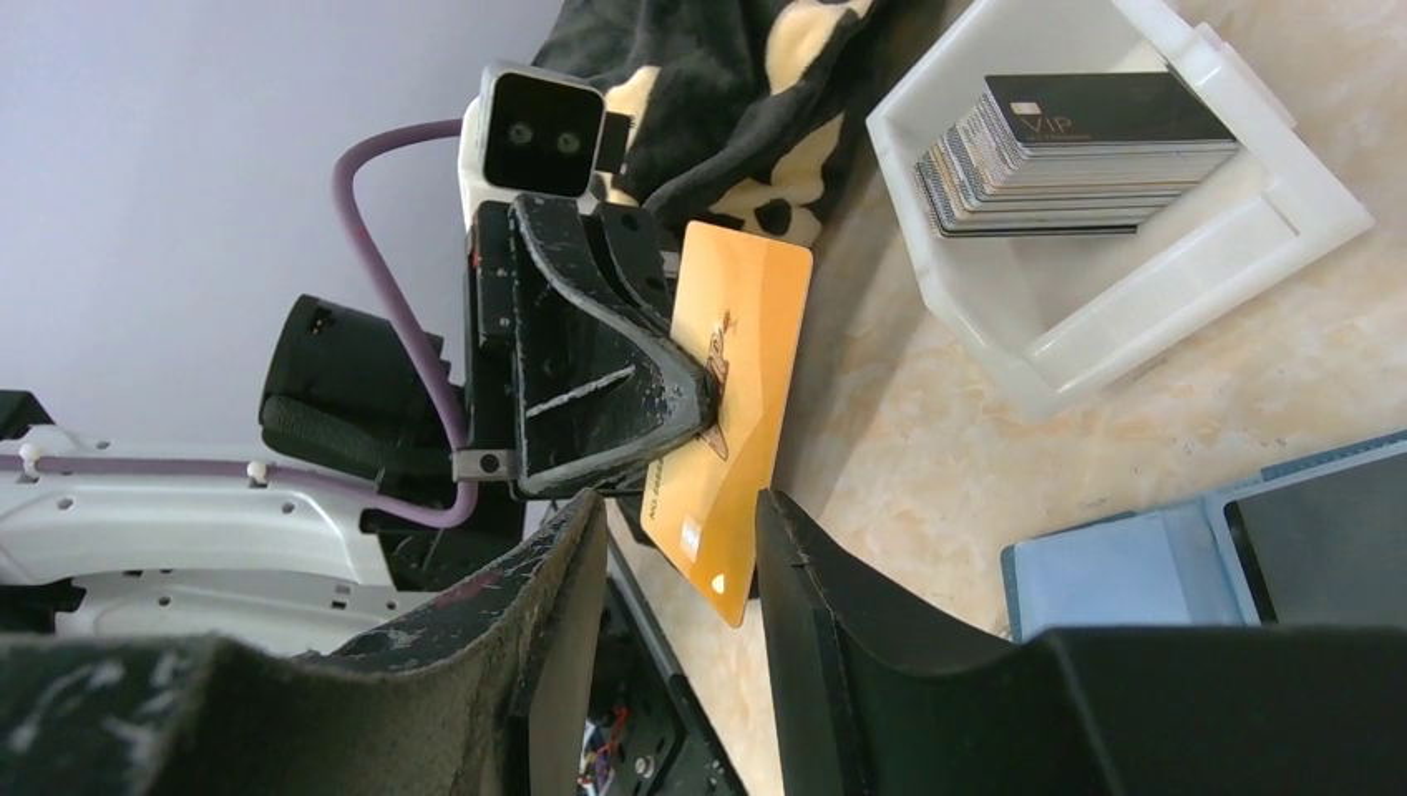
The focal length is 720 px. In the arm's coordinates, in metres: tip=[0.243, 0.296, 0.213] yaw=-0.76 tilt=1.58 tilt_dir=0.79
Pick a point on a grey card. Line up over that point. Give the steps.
Grey card: at (1326, 539)
Going straight down, the gripper lands at: (1182, 694)
Offset right in the picture ≈ 0.062 m
Offset up in the picture ≈ 0.025 m
Picture right, in the arm's axes = (cos(yaw), sin(yaw)) = (cos(-0.76), sin(-0.76)) = (0.725, -0.689)
Picture up, in the arm's axes = (-sin(yaw), cos(yaw)) = (0.689, 0.725)
Move = offset right * picture right + offset up * picture up = 0.062 * (0.725, -0.689) + 0.025 * (0.689, 0.725) = (0.062, -0.025) m
New position = tip + move = (0.243, 0.296) + (0.062, -0.025) = (0.305, 0.271) m
Length of the move = sqrt(0.062^2 + (-0.025)^2) = 0.067 m
Lined up before moving (within 0.02 m)? 0.067 >= 0.02, so no
